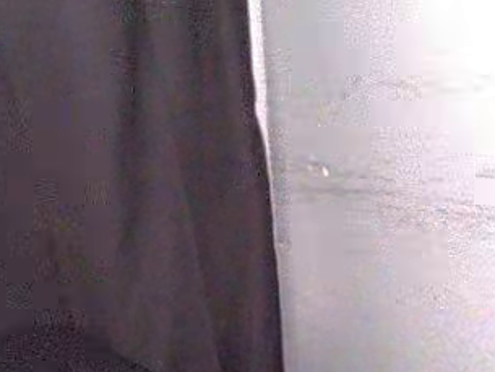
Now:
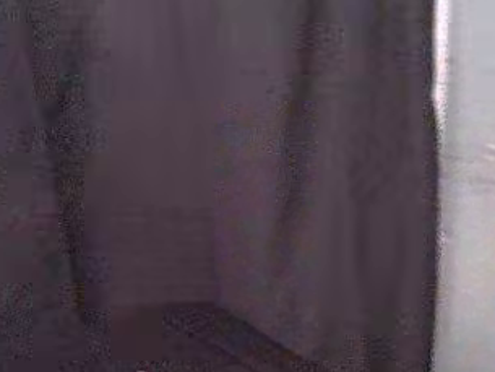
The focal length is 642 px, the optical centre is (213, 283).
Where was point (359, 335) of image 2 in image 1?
[212, 343]
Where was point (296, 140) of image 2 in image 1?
[132, 160]
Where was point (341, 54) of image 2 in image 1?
[168, 77]
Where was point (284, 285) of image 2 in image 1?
[135, 300]
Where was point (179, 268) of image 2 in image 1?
[27, 292]
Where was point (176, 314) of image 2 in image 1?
[26, 338]
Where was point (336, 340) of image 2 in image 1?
[191, 350]
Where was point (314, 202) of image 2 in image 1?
[156, 218]
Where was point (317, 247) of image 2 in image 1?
[163, 262]
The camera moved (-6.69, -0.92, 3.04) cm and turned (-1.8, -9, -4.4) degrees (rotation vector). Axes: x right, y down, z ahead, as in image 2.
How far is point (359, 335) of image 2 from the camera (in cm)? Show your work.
In image 1: (212, 343)
Lens distortion: small
With the camera's turn undone = (212, 343) rotated by (1.8, 9, 4.4) degrees = (310, 327)
Parallax in x = 310 − 359 = -49 px
Pixels from centre = 310 − 213 = 97 px
Depth = (focal length × move right − pixels from centre × move ahead) / parallax = (642 × (-6.69) − 97 × 3.04) / (-49) = (-4294.98 − 294.88) / (-49) = -4589.86 / (-49) = 93.7 cm
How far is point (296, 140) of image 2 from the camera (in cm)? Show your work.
In image 1: (132, 160)
Lens distortion: small
With the camera's turn undone = (132, 160) rotated by (1.8, 9, 4.4) degrees = (243, 138)
Parallax in x = 243 − 296 = -53 px
Pixels from centre = 243 − 213 = 30 px
Depth = (focal length × move right − pixels from centre × move ahead) / parallax = (642 × (-6.69) − 30 × 3.04) / (-53) = (-4294.98 − 91.2) / (-53) = -4386.18 / (-53) = 82.8 cm
